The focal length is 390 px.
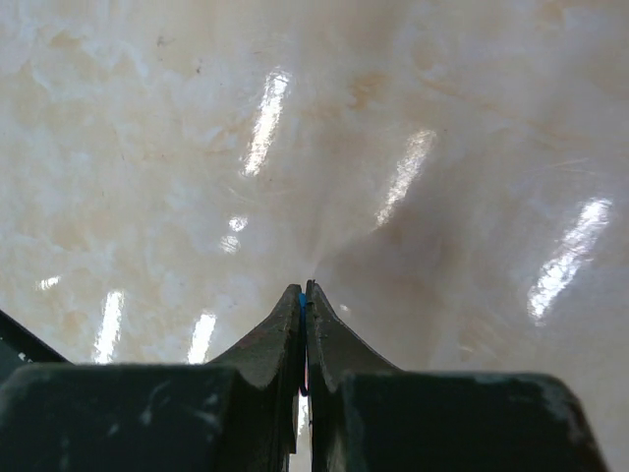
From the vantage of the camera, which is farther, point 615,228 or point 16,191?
point 16,191

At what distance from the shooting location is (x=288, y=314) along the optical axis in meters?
0.108

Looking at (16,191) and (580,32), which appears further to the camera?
(16,191)

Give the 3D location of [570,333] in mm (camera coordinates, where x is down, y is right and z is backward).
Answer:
(32, 88, -130)

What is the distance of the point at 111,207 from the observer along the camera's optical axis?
0.198m

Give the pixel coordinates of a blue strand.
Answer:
(303,306)

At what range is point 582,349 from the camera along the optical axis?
130 mm

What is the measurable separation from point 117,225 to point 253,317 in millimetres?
88

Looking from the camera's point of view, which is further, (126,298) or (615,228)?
(126,298)

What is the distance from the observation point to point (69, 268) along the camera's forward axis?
0.722 ft

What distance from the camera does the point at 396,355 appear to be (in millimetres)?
156

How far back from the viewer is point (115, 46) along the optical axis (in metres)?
0.176

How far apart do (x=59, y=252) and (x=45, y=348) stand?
73 millimetres

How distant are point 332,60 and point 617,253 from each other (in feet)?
0.379

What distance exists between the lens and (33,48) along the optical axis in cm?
19.5

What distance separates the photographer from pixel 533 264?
0.427ft

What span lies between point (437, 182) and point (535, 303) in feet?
0.176

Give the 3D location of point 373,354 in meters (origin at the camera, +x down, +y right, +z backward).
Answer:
(0.025, 0.013, -0.083)
